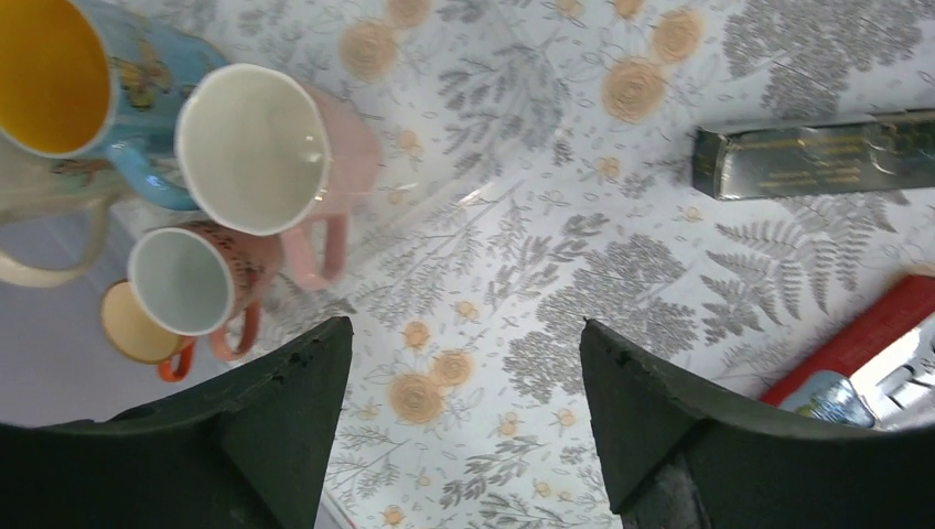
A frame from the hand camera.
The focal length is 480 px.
On a mirror-reversed display of this view, which side of the blue mug @ x=86, y=76 would the pink mug @ x=277, y=149 show up on, right or left?

Left.

To slide the black box @ x=861, y=153 away from the centre of the photo, which side of it should you push on, left or right?

Left.

Listing them left to right as the camera sees them, which should I name first, the pink mug @ x=277, y=149 or the blue mug @ x=86, y=76?

The blue mug.

Suppose you trimmed away the right half of the picture. Would most of the black box @ x=861, y=153 remain?

No.

